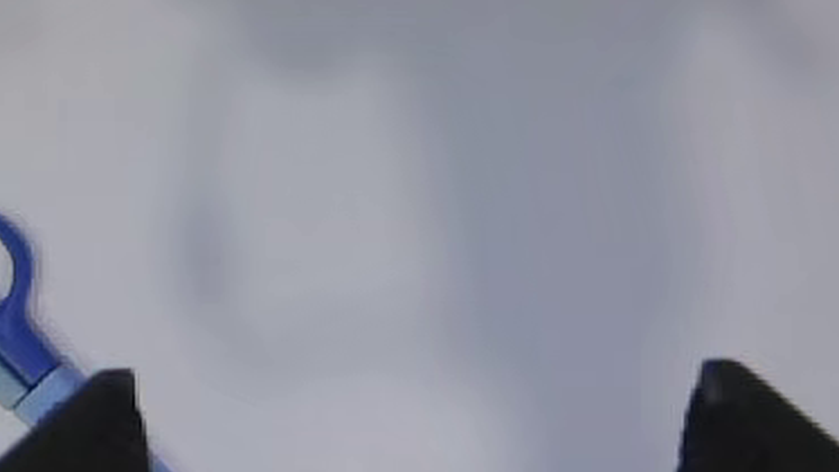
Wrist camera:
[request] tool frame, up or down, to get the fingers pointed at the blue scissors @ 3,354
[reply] Down
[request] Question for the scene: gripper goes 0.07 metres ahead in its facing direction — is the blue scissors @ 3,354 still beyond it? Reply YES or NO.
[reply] YES
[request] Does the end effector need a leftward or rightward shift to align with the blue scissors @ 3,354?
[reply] Left
